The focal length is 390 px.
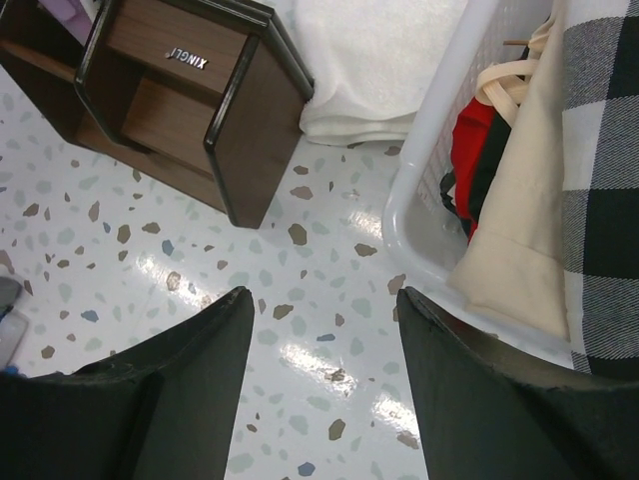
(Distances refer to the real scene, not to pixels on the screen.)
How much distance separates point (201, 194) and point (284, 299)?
0.12 metres

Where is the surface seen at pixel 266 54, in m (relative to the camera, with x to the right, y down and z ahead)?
(-0.038, -0.118, 0.240)

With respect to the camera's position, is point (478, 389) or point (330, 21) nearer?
point (478, 389)

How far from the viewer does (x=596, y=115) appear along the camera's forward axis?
178 millimetres

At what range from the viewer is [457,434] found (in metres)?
0.08

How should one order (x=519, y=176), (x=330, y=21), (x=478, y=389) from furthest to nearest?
(x=330, y=21)
(x=519, y=176)
(x=478, y=389)

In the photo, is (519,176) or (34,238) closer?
(519,176)

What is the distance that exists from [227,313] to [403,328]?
0.206 ft

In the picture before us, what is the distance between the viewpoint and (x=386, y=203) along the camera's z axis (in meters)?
0.24

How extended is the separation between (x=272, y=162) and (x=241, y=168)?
52 millimetres

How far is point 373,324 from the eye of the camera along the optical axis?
0.34 metres

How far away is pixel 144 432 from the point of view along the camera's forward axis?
0.06m

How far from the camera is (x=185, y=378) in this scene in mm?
80

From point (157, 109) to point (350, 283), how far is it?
20.7cm

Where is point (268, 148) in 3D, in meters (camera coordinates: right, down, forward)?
(-0.046, -0.075, 0.304)

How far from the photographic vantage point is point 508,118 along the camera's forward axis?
9.16 inches

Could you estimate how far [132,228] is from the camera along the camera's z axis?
0.39 meters
